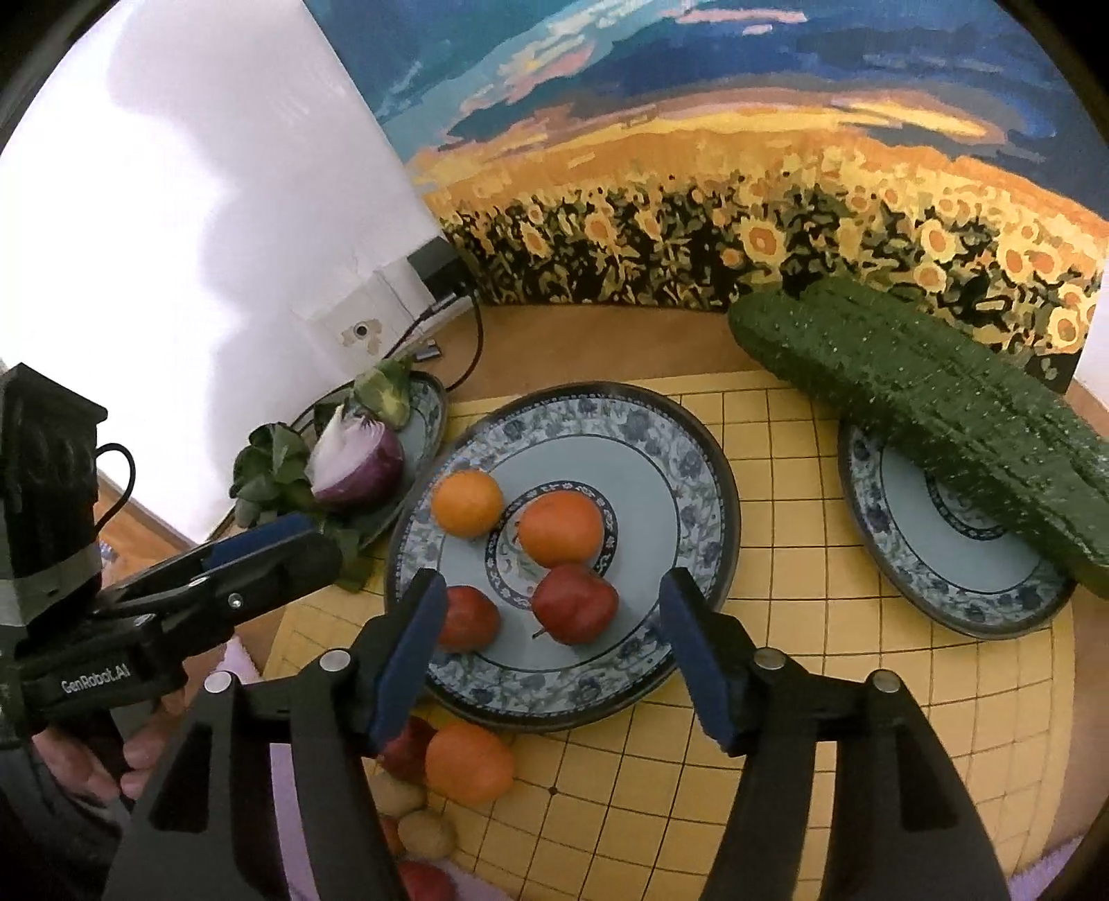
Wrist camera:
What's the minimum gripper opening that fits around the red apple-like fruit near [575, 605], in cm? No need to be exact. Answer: About 3 cm across.
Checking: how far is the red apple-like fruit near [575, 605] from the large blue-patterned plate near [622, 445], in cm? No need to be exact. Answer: Somewhere around 9 cm.
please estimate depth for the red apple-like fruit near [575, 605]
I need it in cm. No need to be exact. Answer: Looks like 15 cm.
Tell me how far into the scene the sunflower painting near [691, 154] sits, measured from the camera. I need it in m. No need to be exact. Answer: 0.18 m or so.
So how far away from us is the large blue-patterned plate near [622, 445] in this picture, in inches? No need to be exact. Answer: Roughly 8 in from the viewpoint.
